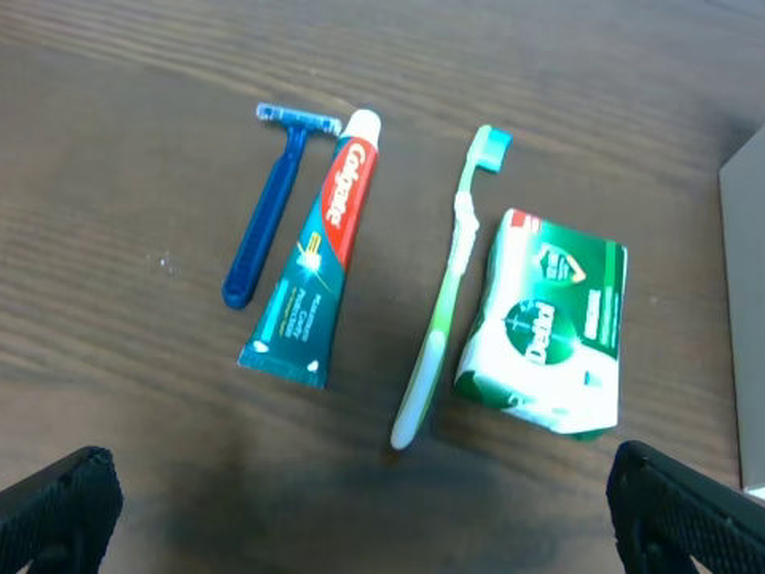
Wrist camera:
Q1. If the camera image were flipped horizontally, on which side of the toothpaste tube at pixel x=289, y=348 would the green soap pack appear, right or left?
A1. left

Q2. If a zoomed-in crop is centered on the toothpaste tube and I want it on the green soap pack instead, which way do I slide the crop, left or right?
A2. right

